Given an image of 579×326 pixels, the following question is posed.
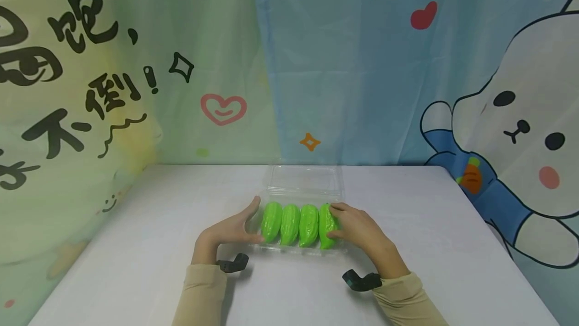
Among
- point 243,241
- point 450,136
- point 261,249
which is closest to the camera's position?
point 243,241

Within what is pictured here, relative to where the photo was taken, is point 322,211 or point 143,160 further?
point 143,160

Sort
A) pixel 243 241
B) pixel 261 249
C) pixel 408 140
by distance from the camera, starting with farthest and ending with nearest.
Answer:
1. pixel 408 140
2. pixel 261 249
3. pixel 243 241

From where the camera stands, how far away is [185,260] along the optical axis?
0.510 metres

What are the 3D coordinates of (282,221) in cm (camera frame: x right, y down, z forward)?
(-1.8, 15.6, 54.5)

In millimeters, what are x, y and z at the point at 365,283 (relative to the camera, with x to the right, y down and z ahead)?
(135, 239, 410)

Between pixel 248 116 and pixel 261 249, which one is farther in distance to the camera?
pixel 248 116

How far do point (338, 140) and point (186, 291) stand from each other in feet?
1.777

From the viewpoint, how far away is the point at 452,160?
2.138 ft

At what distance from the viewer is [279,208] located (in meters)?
0.572

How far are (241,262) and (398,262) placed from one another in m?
0.291

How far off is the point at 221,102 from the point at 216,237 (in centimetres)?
37.9

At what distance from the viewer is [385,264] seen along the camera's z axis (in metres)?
0.387

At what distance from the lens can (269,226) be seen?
530 millimetres

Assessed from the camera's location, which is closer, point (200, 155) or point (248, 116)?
point (248, 116)

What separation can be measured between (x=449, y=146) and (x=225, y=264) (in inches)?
26.01

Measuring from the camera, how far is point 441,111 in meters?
0.612

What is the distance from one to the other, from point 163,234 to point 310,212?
1.237ft

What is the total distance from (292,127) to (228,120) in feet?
0.620

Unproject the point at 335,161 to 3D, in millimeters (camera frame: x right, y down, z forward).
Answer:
(148, -4, 732)

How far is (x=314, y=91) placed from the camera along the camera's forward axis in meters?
0.571

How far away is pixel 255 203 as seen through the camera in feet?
1.816

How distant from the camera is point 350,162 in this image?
73.6 cm
